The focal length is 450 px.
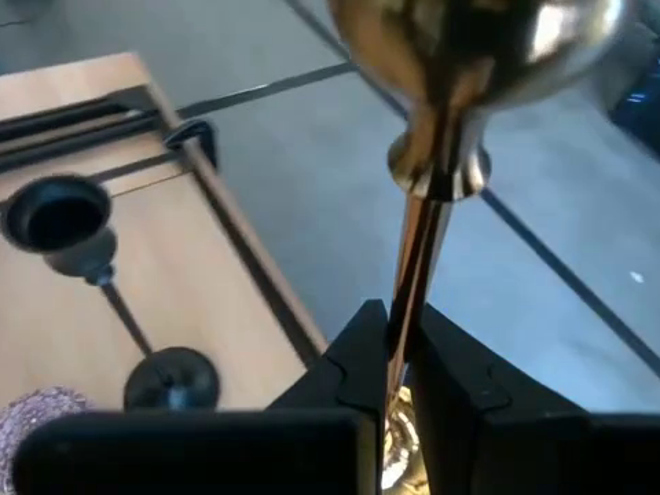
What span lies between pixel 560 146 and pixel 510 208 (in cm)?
55.7

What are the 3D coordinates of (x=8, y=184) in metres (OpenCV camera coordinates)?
(-0.414, -0.081, 0.600)

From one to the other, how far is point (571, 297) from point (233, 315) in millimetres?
1609

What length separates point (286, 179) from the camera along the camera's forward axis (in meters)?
1.78

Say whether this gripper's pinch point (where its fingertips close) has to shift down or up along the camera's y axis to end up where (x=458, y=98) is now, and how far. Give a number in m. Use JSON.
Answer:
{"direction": "up", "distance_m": 0.040}

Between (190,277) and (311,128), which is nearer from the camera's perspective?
(190,277)

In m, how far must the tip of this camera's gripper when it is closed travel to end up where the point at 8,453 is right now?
0.29

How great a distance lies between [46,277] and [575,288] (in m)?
1.76

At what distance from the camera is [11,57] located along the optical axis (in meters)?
1.95

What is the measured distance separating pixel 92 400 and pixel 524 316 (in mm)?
1519

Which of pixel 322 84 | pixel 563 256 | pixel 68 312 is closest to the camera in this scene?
pixel 68 312

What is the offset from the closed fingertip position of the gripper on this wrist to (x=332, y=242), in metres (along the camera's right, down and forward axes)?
(-0.008, -0.036, 1.536)

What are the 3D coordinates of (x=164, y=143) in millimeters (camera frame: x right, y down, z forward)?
(-232, -146, 643)

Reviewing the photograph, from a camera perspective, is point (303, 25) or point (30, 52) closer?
point (30, 52)

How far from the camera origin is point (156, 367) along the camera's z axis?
33.9cm

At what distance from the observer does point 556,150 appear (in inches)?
82.29

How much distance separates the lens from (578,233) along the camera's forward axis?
182.1 centimetres

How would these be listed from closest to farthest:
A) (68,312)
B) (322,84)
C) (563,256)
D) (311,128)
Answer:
(68,312) → (563,256) → (311,128) → (322,84)

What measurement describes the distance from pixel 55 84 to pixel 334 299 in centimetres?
102.0

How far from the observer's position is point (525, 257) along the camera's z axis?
1717mm

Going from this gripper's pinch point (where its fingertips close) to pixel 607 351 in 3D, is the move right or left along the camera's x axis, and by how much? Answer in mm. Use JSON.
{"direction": "right", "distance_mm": 977}

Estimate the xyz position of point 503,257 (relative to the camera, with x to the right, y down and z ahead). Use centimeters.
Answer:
(68.0, 4.0, 170.3)

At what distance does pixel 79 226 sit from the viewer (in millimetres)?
169

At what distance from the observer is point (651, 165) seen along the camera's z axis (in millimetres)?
2128

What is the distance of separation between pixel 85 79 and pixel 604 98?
2602 millimetres

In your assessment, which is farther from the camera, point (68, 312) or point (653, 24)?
point (653, 24)

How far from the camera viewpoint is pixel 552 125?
2193 millimetres
